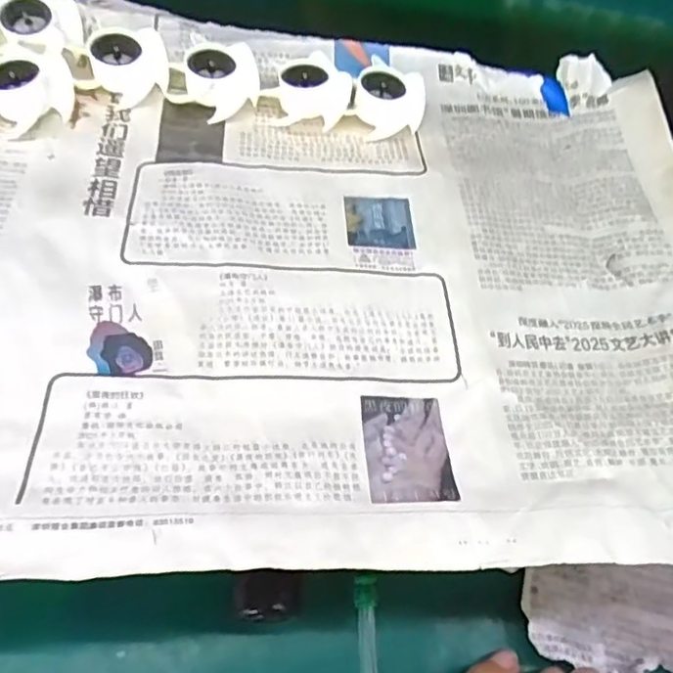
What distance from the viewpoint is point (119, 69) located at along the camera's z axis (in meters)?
0.29

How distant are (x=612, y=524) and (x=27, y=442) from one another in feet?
0.62

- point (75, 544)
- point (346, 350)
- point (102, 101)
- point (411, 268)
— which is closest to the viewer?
point (75, 544)

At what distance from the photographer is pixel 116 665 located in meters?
0.24

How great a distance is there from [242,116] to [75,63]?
0.272ft

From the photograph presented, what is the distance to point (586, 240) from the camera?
275 mm

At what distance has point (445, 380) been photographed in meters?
0.23

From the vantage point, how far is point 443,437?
0.702 feet

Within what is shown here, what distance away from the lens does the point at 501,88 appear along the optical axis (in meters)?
0.33

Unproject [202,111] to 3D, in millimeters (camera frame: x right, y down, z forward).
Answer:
(-64, -109, 291)

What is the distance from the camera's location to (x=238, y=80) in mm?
292

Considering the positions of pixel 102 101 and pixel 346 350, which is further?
pixel 102 101

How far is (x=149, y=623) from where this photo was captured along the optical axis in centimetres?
24.2

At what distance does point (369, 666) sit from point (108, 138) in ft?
0.82

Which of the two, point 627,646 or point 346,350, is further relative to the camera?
point 627,646

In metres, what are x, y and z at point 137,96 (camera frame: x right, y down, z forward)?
(-0.095, -0.115, 0.288)

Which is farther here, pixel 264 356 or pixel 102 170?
pixel 102 170

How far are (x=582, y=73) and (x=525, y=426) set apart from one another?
0.675 feet

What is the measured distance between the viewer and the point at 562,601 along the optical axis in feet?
0.85

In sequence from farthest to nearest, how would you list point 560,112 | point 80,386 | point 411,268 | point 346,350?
point 560,112 > point 411,268 > point 346,350 > point 80,386

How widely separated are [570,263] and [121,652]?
0.809 feet

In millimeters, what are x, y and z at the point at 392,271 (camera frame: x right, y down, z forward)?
(23, -27, 251)

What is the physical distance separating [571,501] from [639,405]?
0.06 metres
